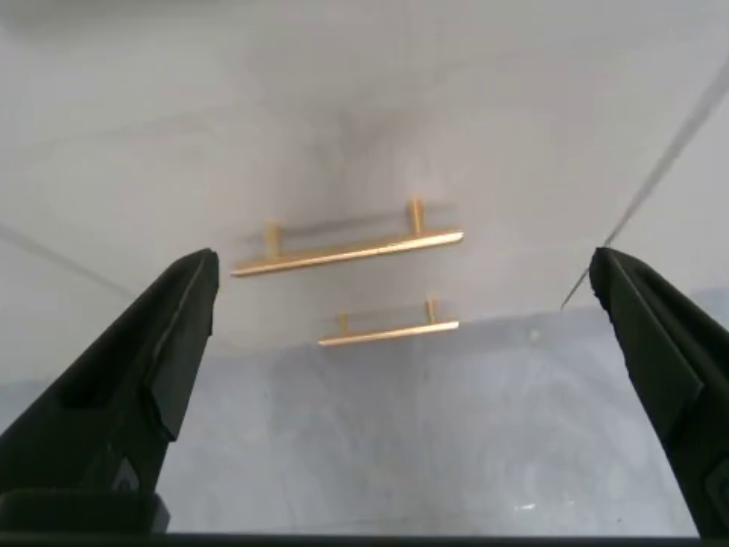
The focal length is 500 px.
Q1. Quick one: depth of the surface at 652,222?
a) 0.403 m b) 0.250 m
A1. a) 0.403 m

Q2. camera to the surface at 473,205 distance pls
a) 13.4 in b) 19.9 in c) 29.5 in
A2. a) 13.4 in

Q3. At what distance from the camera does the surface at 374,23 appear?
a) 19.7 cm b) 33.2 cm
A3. a) 19.7 cm

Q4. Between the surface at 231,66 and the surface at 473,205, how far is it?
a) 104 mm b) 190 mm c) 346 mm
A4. b) 190 mm

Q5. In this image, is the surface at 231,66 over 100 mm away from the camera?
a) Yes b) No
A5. a) Yes

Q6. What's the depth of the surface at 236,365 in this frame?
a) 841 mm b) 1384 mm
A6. a) 841 mm

